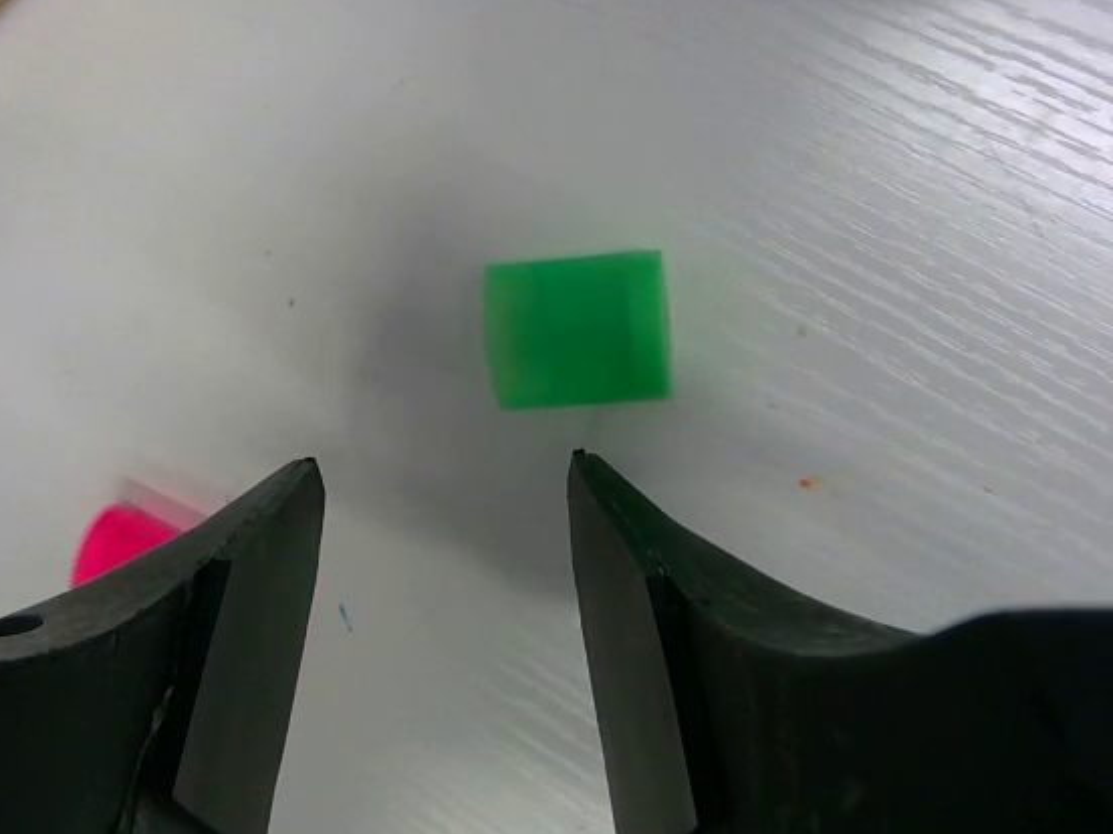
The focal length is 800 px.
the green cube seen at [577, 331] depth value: 15 centimetres.
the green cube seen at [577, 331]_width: 3 centimetres.
